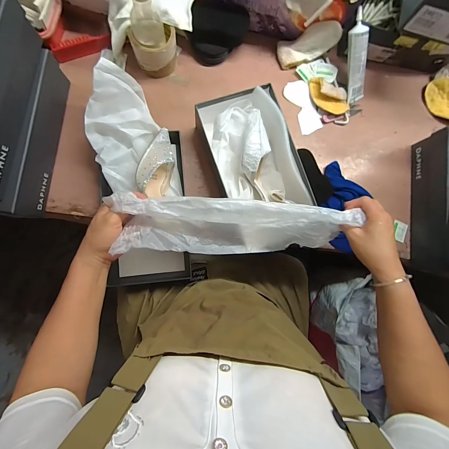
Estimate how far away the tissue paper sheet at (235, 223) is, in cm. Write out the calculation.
Endpoints: (126, 223), (364, 223)
Real size ≈ 37.4 cm
Size in the image = 364 - 126 = 238 px
Focal length ≈ 260 px
Depth = focal length · real size / size in the image = 260 · 37.4 / 238 = 40.9 cm
